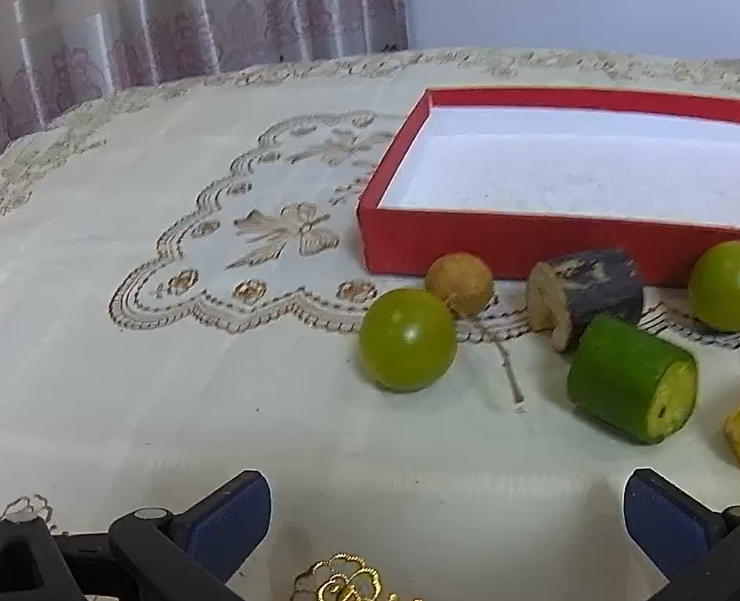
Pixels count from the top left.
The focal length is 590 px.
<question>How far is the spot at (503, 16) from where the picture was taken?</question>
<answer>46.5 inches</answer>
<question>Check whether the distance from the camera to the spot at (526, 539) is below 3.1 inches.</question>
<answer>no</answer>
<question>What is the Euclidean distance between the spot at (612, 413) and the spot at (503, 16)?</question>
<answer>48.5 inches</answer>
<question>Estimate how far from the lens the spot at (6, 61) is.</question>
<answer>29.3 inches</answer>
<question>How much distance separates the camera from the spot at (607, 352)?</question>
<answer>6.7 inches</answer>
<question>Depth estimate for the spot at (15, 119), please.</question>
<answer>30.8 inches</answer>
